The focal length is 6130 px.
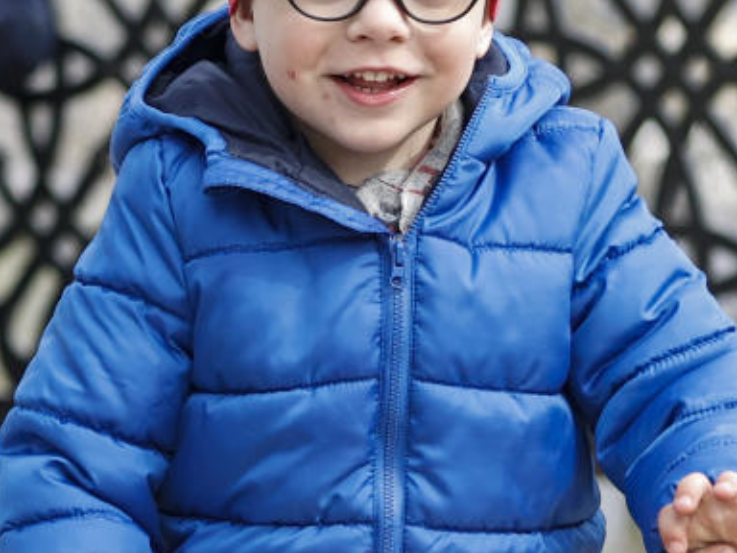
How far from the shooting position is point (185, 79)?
17.8 feet

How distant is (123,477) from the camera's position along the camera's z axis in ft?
16.6

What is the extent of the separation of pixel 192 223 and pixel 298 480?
0.28 meters

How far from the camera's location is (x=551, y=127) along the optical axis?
541cm

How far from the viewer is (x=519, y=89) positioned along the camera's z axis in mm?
5414

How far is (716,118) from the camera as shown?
10.0m

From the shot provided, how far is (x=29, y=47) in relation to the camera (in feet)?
34.5

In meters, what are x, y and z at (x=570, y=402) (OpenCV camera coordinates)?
(0.18, 0.11, 5.32)

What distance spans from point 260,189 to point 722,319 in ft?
1.34

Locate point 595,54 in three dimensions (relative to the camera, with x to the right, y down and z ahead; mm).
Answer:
(379, -369, 10220)

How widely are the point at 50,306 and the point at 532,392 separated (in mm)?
6029

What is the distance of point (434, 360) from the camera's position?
201 inches

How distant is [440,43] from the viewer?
515 centimetres

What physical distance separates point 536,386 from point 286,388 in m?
0.22

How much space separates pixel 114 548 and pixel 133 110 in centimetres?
54

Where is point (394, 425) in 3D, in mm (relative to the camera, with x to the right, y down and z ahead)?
(22, 124, 5096)

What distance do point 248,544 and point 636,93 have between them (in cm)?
512

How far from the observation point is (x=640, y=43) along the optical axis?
1014 centimetres
